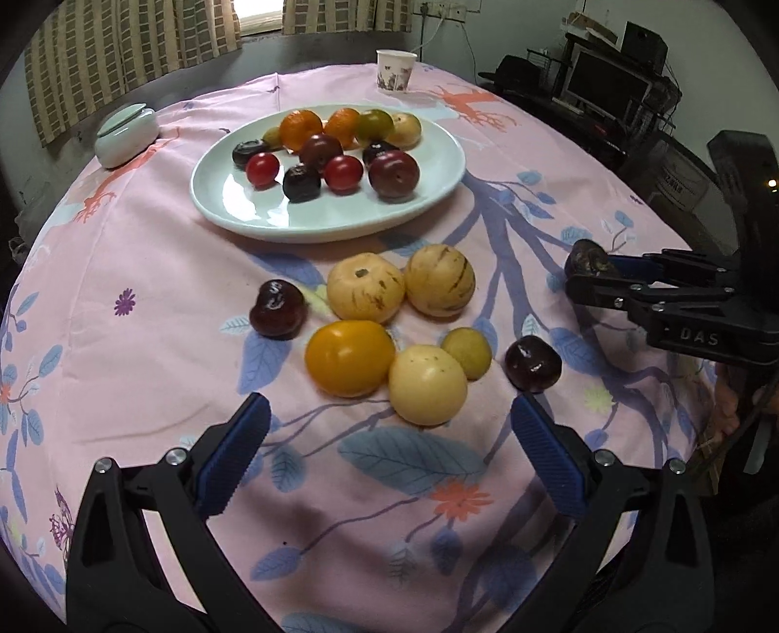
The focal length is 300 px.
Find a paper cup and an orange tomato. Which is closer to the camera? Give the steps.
Paper cup: at (396, 71), depth ~ 39.6 cm
Orange tomato: at (349, 357), depth ~ 12.8 cm
Comparison: 12.8 < 39.6
Closer: orange tomato
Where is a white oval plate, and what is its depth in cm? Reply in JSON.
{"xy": [244, 205], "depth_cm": 22.4}
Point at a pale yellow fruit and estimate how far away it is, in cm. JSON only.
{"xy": [427, 385], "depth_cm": 12.4}
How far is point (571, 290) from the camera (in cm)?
15.8
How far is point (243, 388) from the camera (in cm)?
14.5
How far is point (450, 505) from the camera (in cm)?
11.6
